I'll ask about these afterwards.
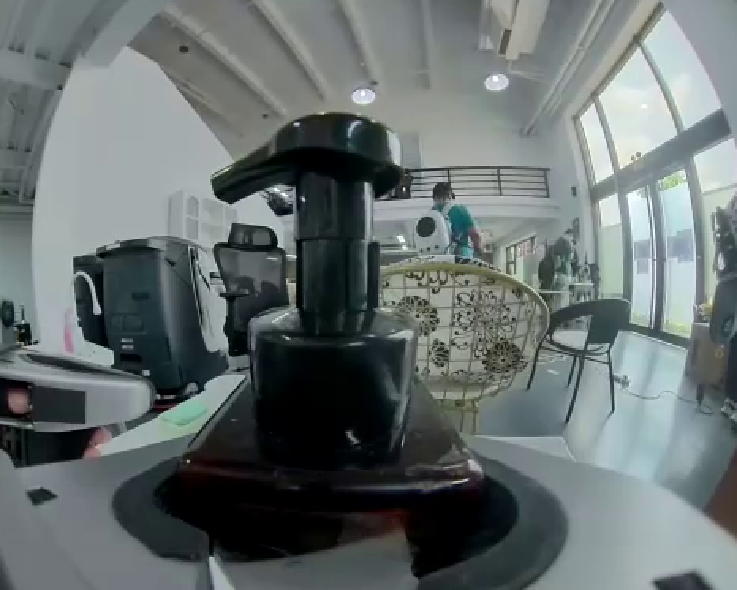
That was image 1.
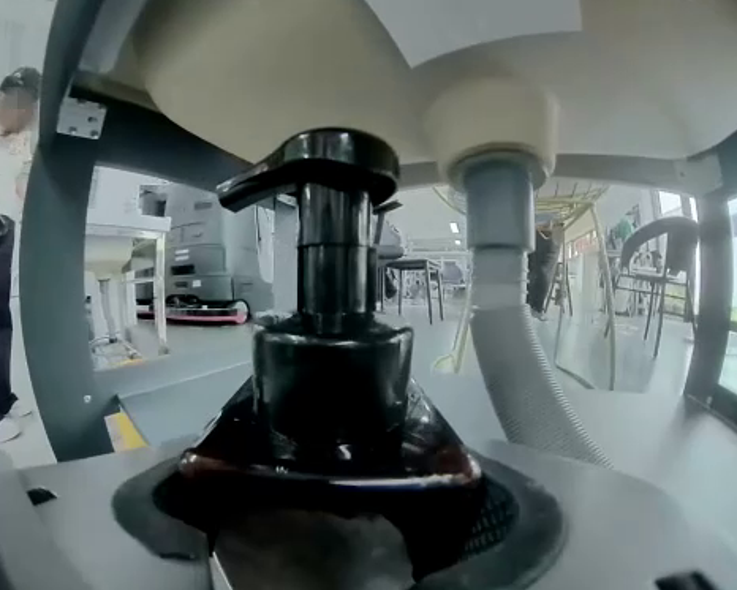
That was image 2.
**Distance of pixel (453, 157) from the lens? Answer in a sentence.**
The estimated depth of pixel (453, 157) from the camera is 0.13 metres.

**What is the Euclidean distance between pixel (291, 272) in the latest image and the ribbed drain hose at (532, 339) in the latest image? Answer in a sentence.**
Taking depth into account, pixel (291, 272) in the latest image and the ribbed drain hose at (532, 339) in the latest image are 0.37 metres apart.

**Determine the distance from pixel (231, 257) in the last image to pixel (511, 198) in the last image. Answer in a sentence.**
distance from pixel (231, 257) in the last image to pixel (511, 198) in the last image is roughly 1.39 metres

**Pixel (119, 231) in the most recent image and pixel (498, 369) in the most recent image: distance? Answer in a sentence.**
Pixel (498, 369) in the most recent image lies at a distance from pixel (119, 231) in the most recent image of about 1.00 metres.

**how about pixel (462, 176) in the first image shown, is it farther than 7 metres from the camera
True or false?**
false

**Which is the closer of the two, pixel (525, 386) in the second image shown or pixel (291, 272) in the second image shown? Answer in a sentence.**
Weighing pixel (525, 386) in the second image shown against pixel (291, 272) in the second image shown for camera distance, the nearer is pixel (525, 386) in the second image shown.

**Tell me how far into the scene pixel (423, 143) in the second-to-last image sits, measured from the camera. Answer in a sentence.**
The range from the camera to pixel (423, 143) in the second-to-last image is 5.10 metres.

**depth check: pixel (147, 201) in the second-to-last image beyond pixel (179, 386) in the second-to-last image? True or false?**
true

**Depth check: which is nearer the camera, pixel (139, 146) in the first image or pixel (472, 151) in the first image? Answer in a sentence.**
Of pixel (472, 151) in the first image and pixel (139, 146) in the first image, the one nearer the lens is pixel (139, 146) in the first image.

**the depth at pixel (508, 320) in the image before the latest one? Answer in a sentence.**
The camera sees pixel (508, 320) in the image before the latest one at a depth of 0.40 metres.

